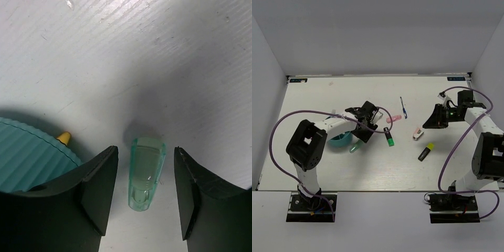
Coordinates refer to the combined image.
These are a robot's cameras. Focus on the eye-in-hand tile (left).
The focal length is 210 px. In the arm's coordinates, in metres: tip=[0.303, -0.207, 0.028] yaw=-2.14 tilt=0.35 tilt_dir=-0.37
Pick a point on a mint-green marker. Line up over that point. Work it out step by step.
Mint-green marker: at (145, 173)
Spot straight below the gripper: (146, 142)
Error right in the picture ≈ -0.002 m
Error up in the picture ≈ -0.031 m
Picture right, in the arm's axes = (cos(yaw), sin(yaw)) = (cos(-2.14), sin(-2.14)) = (-0.539, -0.842)
Picture up, in the arm's axes = (-sin(yaw), cos(yaw)) = (0.842, -0.539)
Move = error right × picture right + error up × picture up = -0.002 × (-0.539, -0.842) + (-0.031) × (0.842, -0.539) = (-0.025, 0.018) m
New position = tip + move = (0.303, -0.207) + (-0.025, 0.018) = (0.278, -0.189) m
Length of the move = √((-0.025)² + 0.018²) = 0.031 m
Lined up to begin with (within 0.02 m)? 0.031 ≥ 0.02, so no
